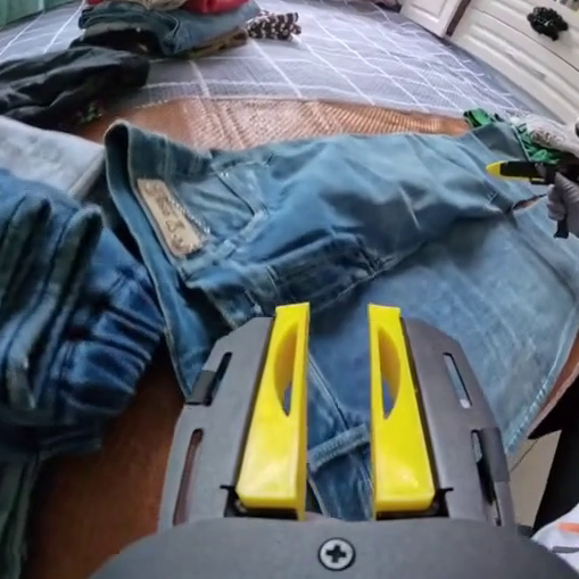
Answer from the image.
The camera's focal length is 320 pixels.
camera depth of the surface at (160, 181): 42.9 cm
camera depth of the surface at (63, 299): 24.2 cm
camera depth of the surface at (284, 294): 38.9 cm
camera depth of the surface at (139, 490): 27.3 cm
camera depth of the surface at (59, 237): 24.6 cm
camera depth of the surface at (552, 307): 54.2 cm
